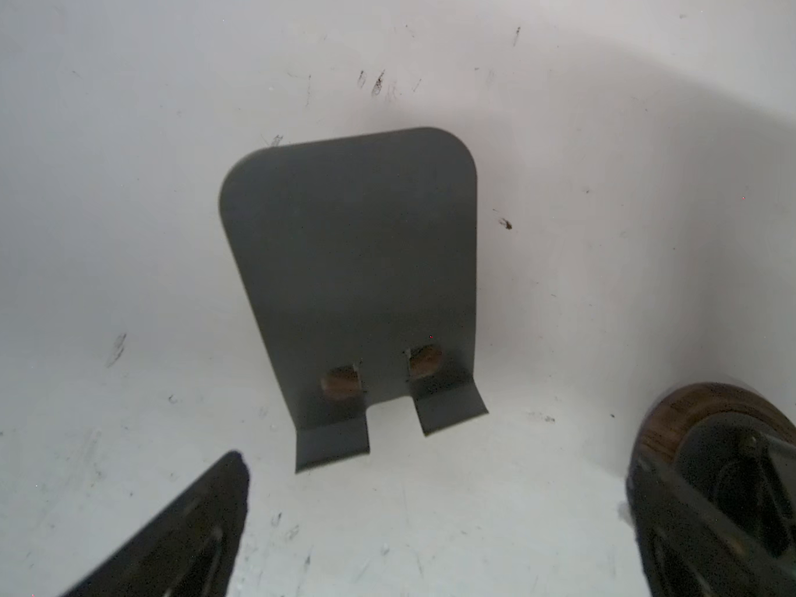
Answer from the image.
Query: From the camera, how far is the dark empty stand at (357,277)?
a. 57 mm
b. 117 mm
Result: b
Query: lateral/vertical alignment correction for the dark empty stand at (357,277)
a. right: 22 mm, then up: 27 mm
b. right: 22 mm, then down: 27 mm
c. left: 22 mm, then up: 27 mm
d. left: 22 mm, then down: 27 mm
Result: c
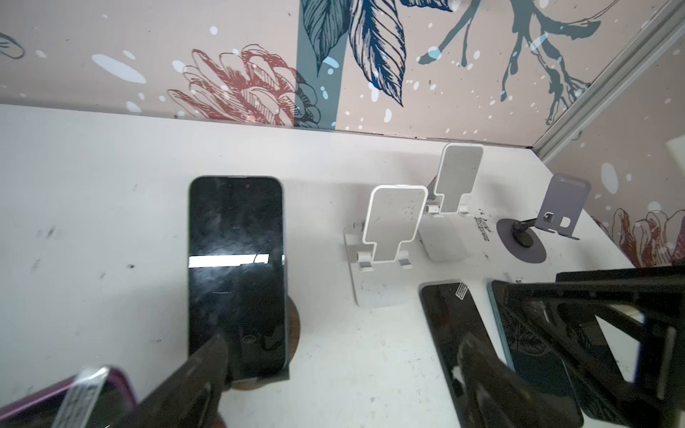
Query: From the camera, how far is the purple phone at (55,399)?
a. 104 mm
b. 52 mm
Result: a
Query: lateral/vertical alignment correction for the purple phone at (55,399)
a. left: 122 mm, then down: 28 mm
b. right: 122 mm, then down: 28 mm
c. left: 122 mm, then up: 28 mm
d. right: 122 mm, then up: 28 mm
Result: a
